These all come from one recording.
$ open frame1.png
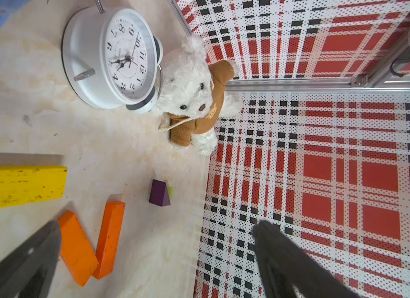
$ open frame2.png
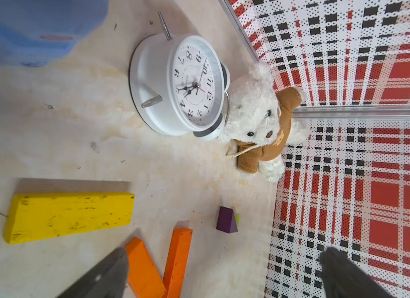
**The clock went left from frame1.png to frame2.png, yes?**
No.

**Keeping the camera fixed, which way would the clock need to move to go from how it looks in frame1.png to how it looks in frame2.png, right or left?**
Right.

